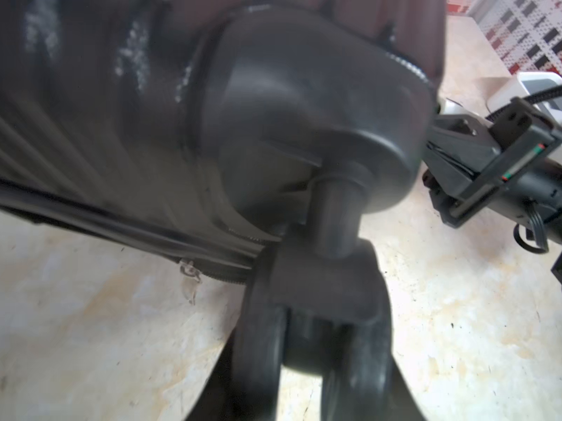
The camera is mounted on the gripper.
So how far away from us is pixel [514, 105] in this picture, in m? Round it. Maybe 0.17 m.
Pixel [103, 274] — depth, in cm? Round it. Its depth is about 23 cm.
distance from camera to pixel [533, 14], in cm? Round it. 45 cm.
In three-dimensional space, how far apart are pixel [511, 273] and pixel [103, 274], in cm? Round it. Estimated: 49 cm.
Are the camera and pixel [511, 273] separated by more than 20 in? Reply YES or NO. NO
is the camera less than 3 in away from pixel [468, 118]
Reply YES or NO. NO
